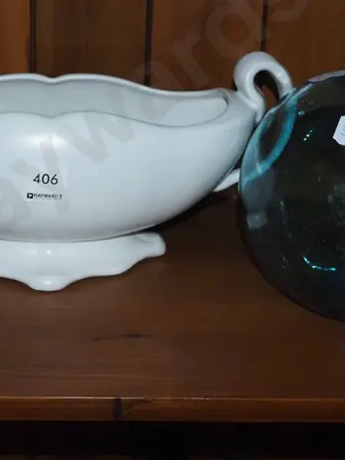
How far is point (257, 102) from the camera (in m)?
0.666
